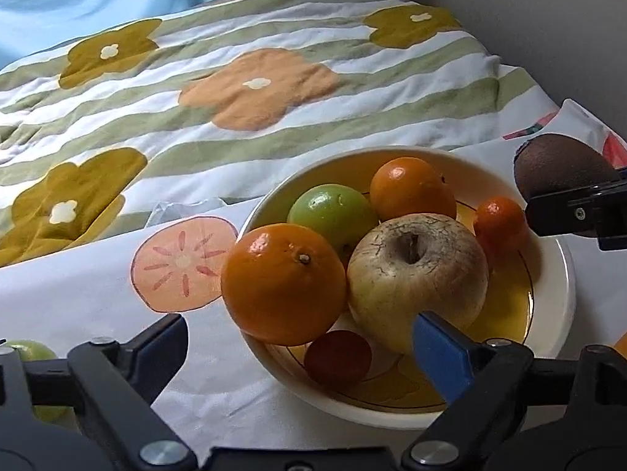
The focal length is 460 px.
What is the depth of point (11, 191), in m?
0.712
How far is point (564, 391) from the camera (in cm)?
8.6
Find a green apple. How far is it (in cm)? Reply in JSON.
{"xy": [331, 213], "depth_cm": 25.8}
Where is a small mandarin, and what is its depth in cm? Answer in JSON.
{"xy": [501, 220], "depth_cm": 26.0}
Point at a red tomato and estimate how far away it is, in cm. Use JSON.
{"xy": [339, 356], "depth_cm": 21.9}
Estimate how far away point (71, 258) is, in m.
0.326
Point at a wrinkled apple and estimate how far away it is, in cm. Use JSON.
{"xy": [418, 276], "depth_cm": 20.3}
